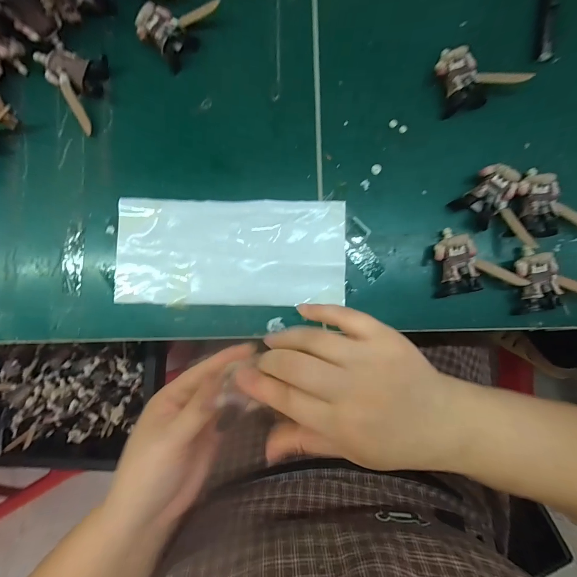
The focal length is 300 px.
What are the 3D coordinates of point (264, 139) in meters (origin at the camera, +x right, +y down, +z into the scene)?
(-0.023, -0.144, 0.295)

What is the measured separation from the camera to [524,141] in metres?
0.291

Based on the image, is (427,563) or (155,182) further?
(155,182)

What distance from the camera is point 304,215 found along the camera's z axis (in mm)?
288

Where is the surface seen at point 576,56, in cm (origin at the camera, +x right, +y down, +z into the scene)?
(27.7, -22.3, 29.2)

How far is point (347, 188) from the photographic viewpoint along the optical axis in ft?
0.951

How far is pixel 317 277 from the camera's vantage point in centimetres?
28.6

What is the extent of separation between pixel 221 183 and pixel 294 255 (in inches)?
3.88

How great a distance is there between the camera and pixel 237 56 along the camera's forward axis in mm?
298

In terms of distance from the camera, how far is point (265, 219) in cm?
28.7

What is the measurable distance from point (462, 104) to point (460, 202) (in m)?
0.094

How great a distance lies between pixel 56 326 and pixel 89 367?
200 millimetres

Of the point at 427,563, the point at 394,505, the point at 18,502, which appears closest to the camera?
the point at 427,563

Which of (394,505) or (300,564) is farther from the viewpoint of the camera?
(394,505)

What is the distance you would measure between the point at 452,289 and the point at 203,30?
34.3cm

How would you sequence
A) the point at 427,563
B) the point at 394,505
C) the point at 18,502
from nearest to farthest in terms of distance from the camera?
1. the point at 427,563
2. the point at 394,505
3. the point at 18,502

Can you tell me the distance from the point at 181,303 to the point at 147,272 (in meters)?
0.044

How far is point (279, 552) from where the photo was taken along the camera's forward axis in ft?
0.650

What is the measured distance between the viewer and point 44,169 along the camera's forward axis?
0.295 m

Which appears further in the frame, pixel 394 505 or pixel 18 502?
pixel 18 502

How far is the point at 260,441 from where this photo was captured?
0.692ft

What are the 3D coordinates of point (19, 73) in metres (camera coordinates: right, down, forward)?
(-0.264, -0.211, 0.298)

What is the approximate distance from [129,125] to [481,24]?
1.175ft
